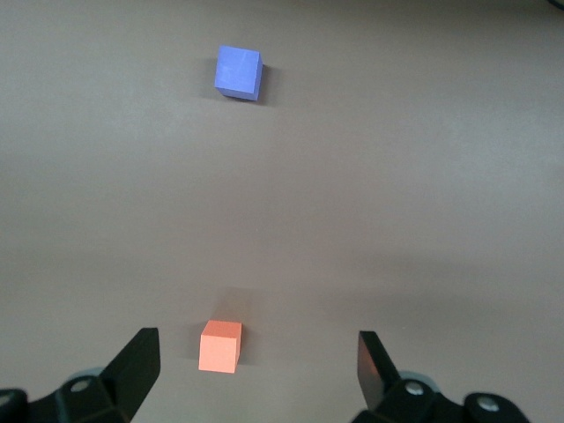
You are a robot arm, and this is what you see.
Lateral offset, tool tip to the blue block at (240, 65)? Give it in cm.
left: 5.1 cm
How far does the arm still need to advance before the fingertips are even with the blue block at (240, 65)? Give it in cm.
about 37.0 cm
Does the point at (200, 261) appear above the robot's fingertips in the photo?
yes
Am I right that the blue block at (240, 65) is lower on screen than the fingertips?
no
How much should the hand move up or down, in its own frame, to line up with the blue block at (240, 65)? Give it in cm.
up: 23.7 cm
